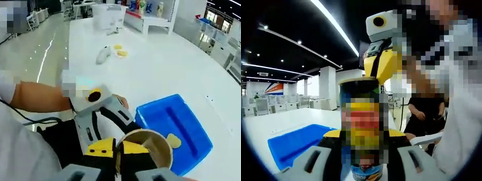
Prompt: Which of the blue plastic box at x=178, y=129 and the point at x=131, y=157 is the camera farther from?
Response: blue plastic box at x=178, y=129

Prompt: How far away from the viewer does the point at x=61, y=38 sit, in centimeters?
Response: 283.5

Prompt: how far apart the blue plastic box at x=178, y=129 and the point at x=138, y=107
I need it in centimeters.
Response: 17.6

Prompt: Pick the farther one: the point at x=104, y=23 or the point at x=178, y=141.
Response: point at x=104, y=23

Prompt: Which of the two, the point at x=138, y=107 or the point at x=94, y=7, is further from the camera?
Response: point at x=94, y=7

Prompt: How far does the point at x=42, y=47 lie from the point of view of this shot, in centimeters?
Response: 246.6

